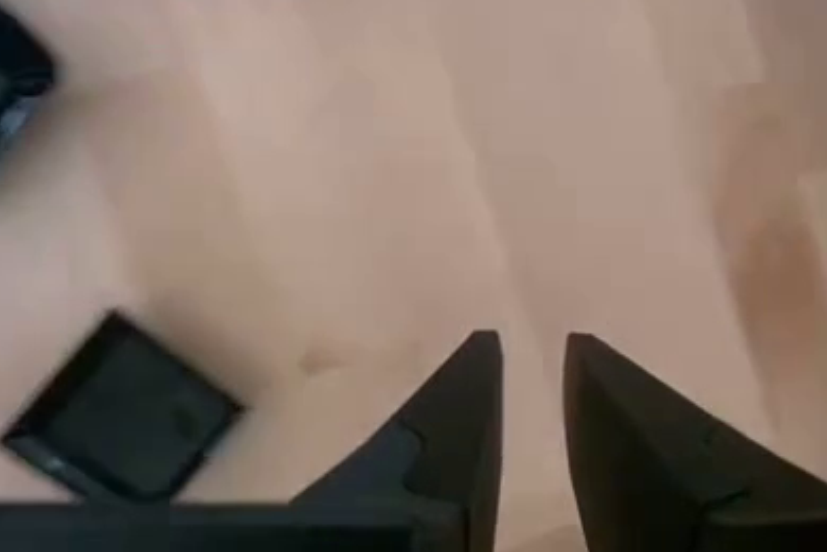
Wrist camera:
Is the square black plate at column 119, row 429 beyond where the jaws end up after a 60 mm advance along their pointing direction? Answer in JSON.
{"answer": true}
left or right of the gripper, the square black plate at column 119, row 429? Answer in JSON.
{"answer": "left"}
